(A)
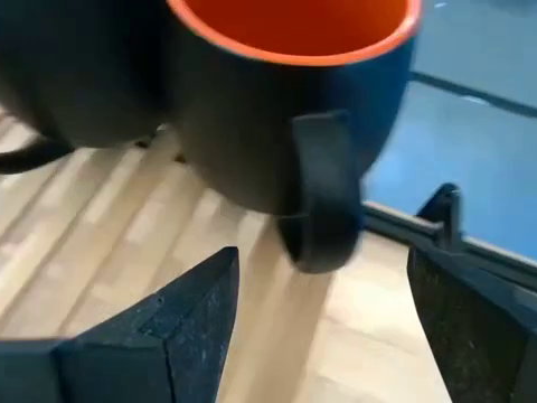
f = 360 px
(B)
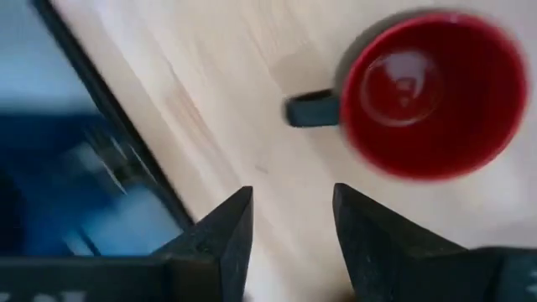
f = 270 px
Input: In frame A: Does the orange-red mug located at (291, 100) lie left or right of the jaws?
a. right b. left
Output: b
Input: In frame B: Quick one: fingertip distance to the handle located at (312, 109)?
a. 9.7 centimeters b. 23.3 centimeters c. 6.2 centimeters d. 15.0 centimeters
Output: d
